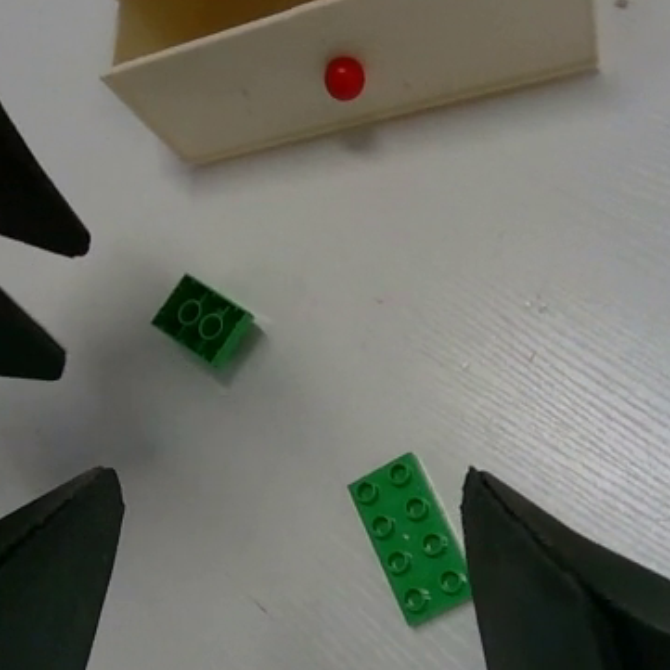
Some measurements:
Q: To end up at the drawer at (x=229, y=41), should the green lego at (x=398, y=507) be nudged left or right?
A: left
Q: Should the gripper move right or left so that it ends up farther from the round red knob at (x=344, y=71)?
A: left
